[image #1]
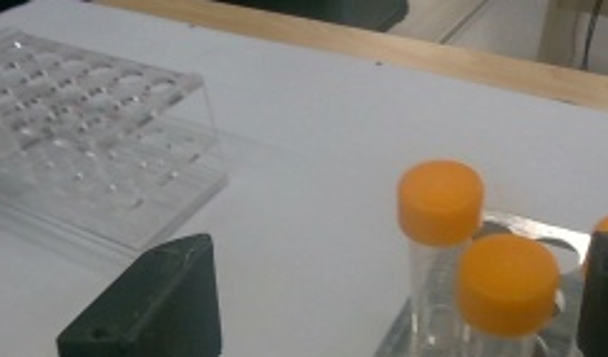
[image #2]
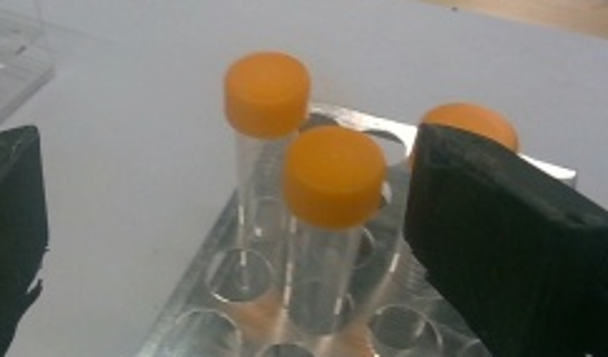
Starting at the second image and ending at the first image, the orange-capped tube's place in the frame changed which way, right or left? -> Right
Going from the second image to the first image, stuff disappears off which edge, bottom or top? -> Bottom
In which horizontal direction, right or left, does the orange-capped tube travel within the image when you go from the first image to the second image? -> Left
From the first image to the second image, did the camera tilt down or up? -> Down
